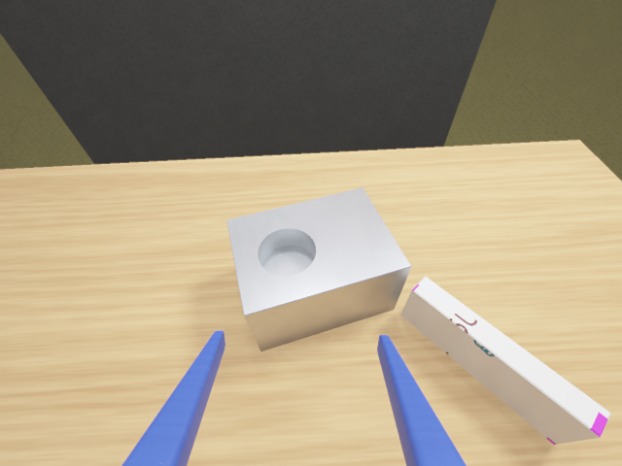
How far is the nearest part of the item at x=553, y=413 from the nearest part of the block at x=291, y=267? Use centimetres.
0.6 centimetres
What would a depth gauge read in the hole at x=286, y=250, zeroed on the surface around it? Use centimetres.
2.0 centimetres
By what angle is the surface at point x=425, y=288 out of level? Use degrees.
0 deg
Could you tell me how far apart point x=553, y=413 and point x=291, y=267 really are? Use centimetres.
17.3 centimetres
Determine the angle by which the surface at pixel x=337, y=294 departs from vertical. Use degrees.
0 deg
